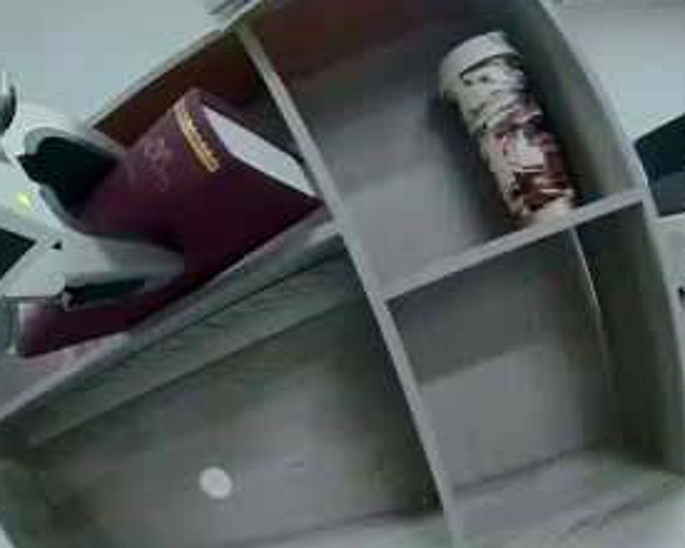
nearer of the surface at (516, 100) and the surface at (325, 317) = the surface at (516, 100)
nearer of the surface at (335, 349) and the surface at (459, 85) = the surface at (459, 85)
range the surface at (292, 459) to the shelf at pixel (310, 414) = 6.8 cm
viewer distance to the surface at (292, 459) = 43.9 cm
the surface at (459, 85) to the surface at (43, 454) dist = 78.0 cm
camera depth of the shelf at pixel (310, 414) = 44.2 cm
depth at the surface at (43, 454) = 46.1 cm
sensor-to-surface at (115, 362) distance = 41.2 cm
